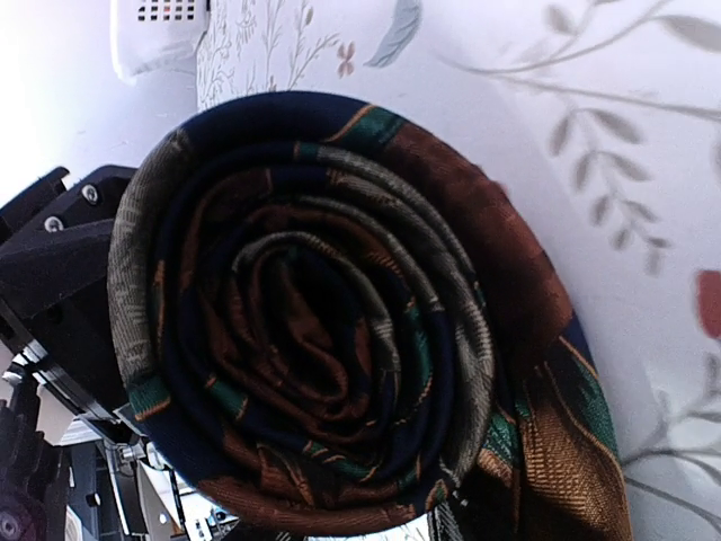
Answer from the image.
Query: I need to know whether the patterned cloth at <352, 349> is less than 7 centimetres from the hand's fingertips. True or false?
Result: True.
